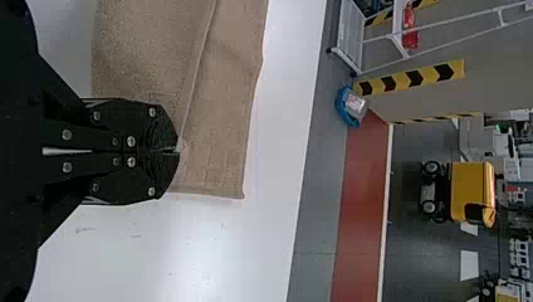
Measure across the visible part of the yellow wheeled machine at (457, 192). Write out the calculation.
Physical size ~ 71.6 cm
Edge pixels: (457, 221), (459, 163)
Apparent size = sqrt((459 - 457)**2 + (221 - 163)**2) = 58 px
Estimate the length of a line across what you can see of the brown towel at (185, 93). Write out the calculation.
Physical size ~ 20.4 cm
Edge pixels: (93, 85), (251, 99)
Apparent size = sqrt((251 - 93)**2 + (99 - 85)**2) = 159 px
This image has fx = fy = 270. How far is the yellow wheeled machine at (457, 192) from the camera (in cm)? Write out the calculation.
Distance = focal length * physical size / apparent size = 270 * 71.6 / 58 = 333.3 cm
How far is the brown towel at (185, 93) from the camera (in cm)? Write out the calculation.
Distance = focal length * physical size / apparent size = 270 * 20.4 / 159 = 34.6 cm
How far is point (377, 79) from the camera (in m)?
2.192
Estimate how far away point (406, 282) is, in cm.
305.4
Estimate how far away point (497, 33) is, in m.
1.694
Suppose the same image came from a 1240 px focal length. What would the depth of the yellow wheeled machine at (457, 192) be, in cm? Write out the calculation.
Distance = focal length * physical size / apparent size = 1240 * 71.6 / 58 = 1530.8 cm
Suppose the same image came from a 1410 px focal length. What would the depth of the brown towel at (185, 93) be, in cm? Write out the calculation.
Distance = focal length * physical size / apparent size = 1410 * 20.4 / 159 = 180.9 cm
